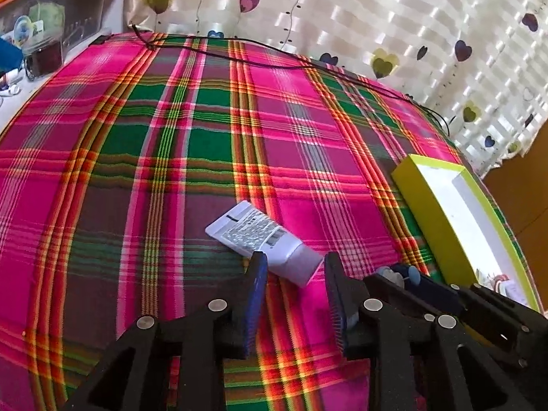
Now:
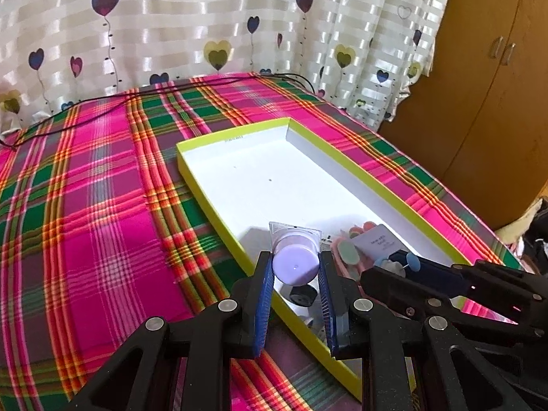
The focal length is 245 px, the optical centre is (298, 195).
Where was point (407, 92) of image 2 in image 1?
[499, 163]
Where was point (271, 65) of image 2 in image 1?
[415, 94]
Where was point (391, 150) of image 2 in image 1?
[503, 220]
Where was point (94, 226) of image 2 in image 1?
[319, 197]
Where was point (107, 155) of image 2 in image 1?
[308, 118]
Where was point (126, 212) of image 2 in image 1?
[353, 196]
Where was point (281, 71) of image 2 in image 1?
[422, 103]
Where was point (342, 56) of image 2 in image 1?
[468, 111]
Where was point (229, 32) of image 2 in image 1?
[401, 50]
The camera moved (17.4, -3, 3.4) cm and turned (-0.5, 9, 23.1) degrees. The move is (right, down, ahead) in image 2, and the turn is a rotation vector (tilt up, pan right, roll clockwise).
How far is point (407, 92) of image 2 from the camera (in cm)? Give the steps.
Match in image 1: (499, 163)
Lens distortion: too large to triangulate
Estimated depth ~ 87.7 cm
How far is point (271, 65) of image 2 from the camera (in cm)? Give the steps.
Match in image 1: (415, 94)
Lens distortion: too large to triangulate
Estimated depth ~ 61.2 cm
